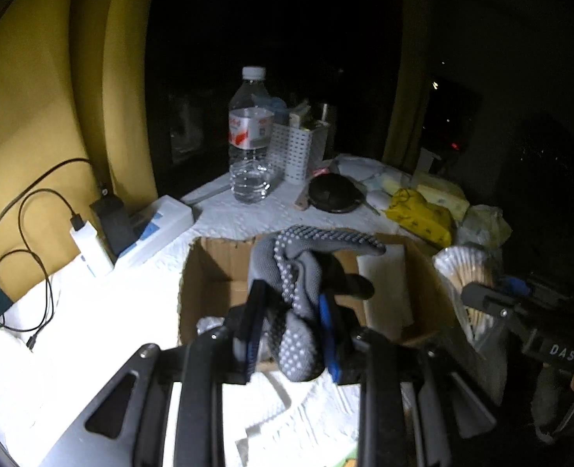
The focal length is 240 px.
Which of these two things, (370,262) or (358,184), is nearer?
(370,262)

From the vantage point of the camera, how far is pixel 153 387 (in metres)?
0.06

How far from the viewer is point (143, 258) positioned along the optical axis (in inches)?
11.01

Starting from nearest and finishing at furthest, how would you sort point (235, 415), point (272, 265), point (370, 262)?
1. point (272, 265)
2. point (235, 415)
3. point (370, 262)

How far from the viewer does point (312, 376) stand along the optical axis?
91 mm

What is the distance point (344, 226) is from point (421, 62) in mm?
684

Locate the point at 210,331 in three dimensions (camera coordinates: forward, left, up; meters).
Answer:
(0.081, 0.029, -0.037)

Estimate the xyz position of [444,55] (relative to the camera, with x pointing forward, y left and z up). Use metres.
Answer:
(1.164, -1.220, 1.371)

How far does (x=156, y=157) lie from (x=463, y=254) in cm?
43.5

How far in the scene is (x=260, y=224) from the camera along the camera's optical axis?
0.37 m

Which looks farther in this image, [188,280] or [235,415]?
[188,280]

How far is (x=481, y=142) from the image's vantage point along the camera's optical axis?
1.39 metres

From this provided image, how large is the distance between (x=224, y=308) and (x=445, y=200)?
43.5cm

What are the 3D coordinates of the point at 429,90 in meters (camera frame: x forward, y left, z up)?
(0.689, -0.556, 0.552)

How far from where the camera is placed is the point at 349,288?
0.15m

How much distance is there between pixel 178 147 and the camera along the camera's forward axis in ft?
1.36

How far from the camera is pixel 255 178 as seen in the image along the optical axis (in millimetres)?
383

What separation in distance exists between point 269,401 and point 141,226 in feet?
0.92

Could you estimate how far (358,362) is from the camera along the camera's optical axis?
0.07 m

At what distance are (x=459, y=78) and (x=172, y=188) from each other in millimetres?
2071

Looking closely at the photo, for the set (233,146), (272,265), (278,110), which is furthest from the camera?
(278,110)

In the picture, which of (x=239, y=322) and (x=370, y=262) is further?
(x=370, y=262)

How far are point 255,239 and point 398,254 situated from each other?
0.17 m
